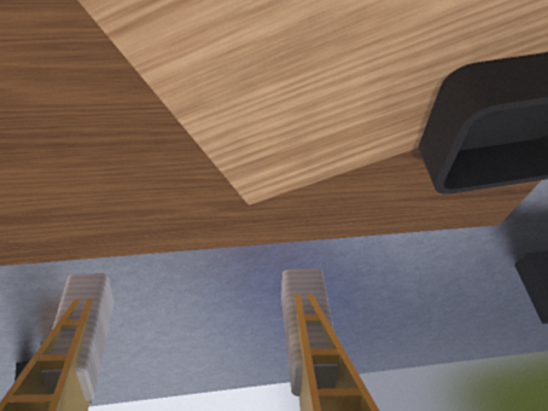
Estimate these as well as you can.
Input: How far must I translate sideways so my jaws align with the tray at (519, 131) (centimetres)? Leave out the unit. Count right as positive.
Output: 25.5
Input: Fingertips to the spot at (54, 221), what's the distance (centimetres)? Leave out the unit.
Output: 37.4
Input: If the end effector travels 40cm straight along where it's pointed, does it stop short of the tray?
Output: No
